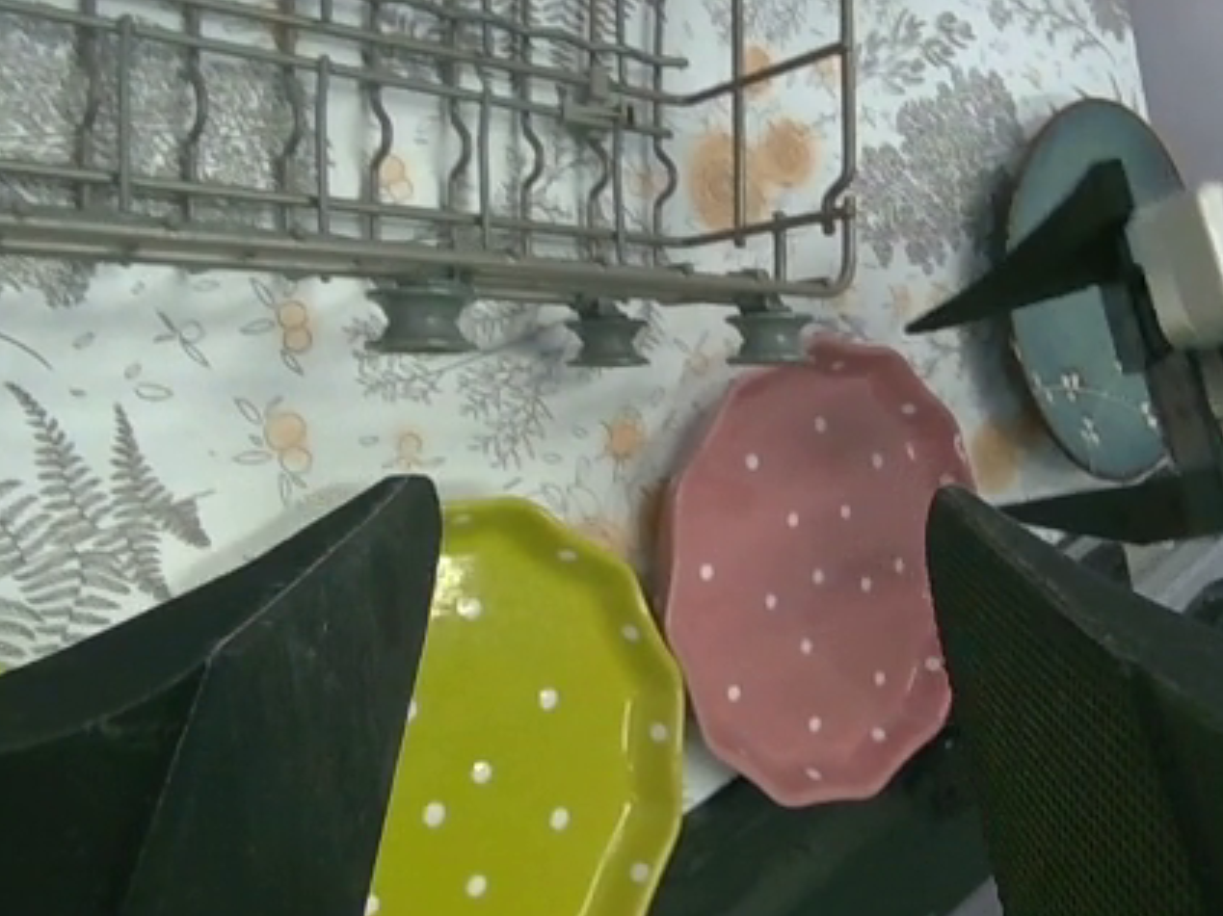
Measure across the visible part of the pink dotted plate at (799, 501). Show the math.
Physical size ~ 19.2 cm
Edges: (788, 804), (831, 338)
Apparent size = sqrt((831 - 788)**2 + (804 - 338)**2) = 468 px
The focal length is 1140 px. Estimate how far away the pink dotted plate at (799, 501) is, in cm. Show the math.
Depth = focal length * physical size / apparent size = 1140 * 19.2 / 468 = 46.8 cm
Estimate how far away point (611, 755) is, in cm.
41.7
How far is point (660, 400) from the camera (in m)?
0.45
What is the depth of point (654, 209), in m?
0.45
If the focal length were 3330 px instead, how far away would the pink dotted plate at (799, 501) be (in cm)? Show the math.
Depth = focal length * physical size / apparent size = 3330 * 19.2 / 468 = 136.6 cm
